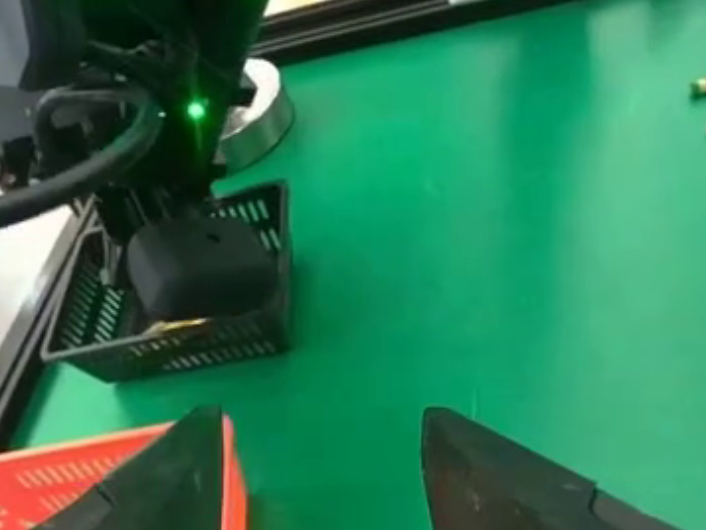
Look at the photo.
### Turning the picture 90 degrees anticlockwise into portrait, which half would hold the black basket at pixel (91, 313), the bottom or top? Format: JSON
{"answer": "bottom"}

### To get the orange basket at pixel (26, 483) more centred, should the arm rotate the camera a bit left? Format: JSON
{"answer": "yes"}

